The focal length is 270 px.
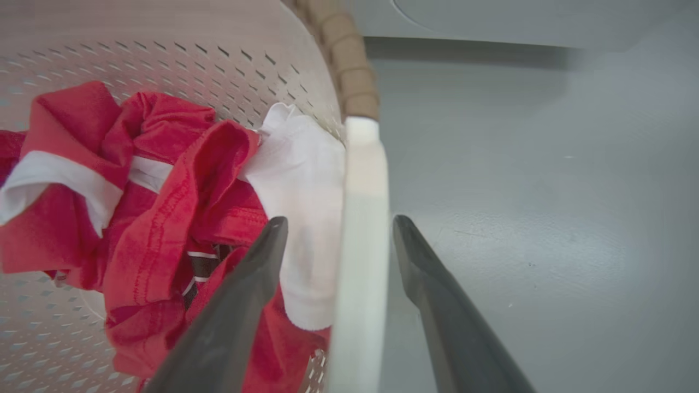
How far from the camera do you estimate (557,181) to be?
0.187m

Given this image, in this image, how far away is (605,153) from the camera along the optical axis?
181mm

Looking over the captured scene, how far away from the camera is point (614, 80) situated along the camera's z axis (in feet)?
0.596

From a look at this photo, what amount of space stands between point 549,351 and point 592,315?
0.126 ft

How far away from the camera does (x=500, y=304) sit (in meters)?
0.191

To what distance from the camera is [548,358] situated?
0.182 m

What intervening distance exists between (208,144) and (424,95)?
16.0 centimetres

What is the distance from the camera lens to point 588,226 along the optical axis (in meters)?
0.182

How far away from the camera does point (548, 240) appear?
18.7 centimetres

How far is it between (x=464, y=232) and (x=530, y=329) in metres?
0.081

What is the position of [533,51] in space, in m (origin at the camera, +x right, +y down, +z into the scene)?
(0.138, -0.124, 0.195)

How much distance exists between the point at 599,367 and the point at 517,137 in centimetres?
17.0

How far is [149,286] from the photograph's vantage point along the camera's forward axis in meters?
0.153

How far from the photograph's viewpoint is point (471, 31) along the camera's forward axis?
19.5 cm

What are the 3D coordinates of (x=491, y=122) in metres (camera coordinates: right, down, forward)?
(0.106, -0.071, 0.199)

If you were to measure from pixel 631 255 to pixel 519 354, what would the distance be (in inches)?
4.03

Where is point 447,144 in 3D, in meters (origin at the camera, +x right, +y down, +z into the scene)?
(0.075, -0.056, 0.205)

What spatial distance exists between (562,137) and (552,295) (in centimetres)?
11.2
